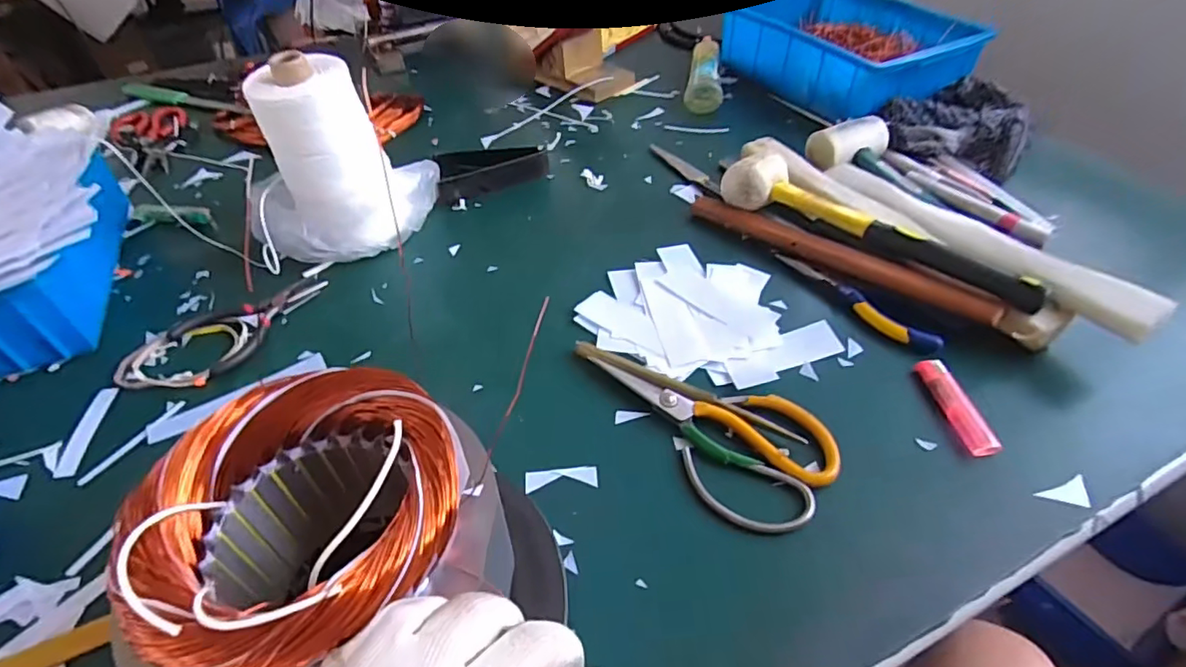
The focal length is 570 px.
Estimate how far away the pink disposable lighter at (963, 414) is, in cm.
40.4
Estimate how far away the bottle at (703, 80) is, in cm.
79.0
